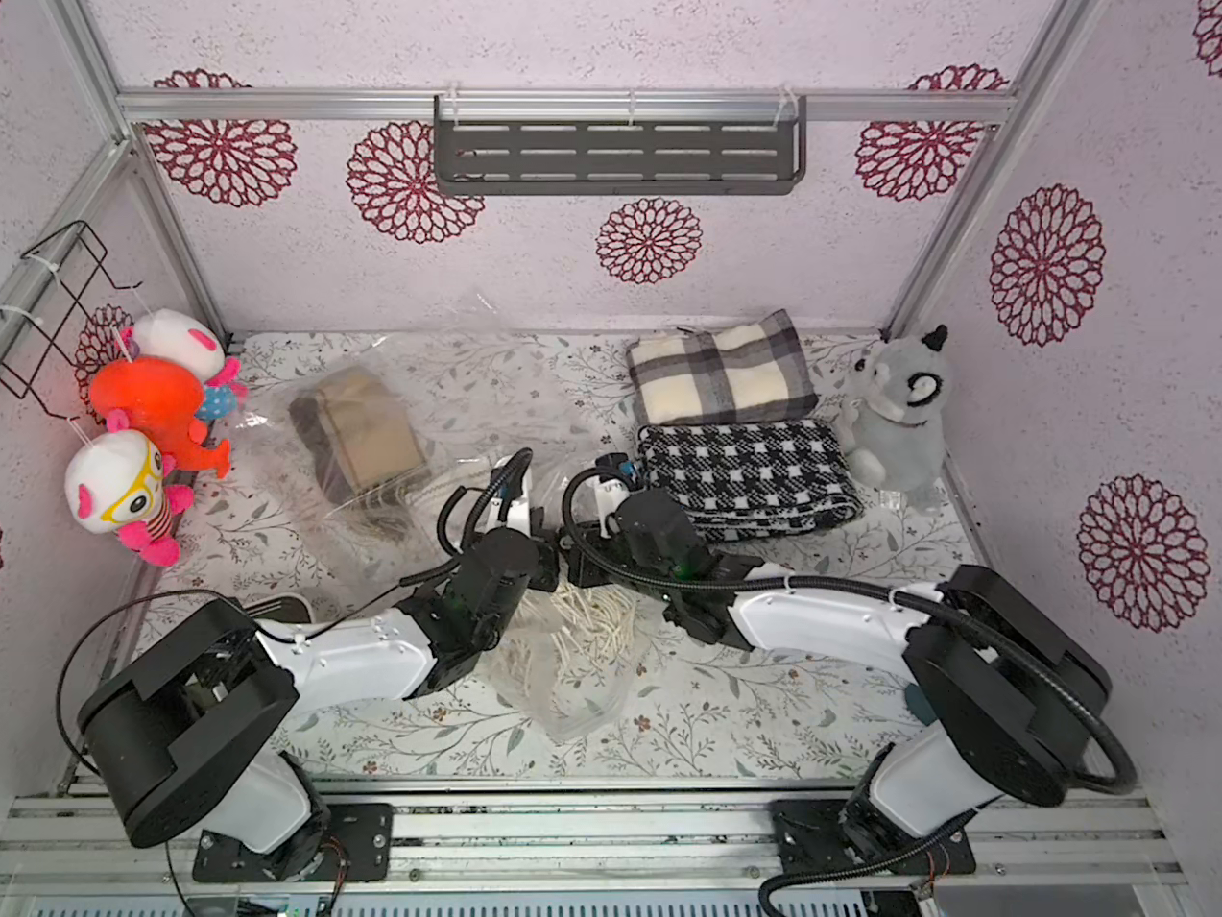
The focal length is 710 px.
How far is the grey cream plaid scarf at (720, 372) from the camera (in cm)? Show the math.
Real span ≈ 27.2 cm
Opposite edges: (632, 386), (807, 358)
Span in the image = √((807 − 632)² + (386 − 358)²) = 177 px
Distance = focal length × real span / span in the image = 710 × 27.2 / 177 = 109.1 cm
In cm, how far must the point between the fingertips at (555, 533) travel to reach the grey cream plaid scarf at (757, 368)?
43.8
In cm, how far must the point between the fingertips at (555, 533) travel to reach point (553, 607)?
9.2
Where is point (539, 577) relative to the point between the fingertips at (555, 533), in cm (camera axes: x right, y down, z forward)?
-2.1, 3.0, -9.9
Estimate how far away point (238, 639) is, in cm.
49.2
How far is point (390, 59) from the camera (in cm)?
91.4
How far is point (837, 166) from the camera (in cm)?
104.2
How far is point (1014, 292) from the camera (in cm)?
99.9
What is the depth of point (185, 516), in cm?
101.7
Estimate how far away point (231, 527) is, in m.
1.001
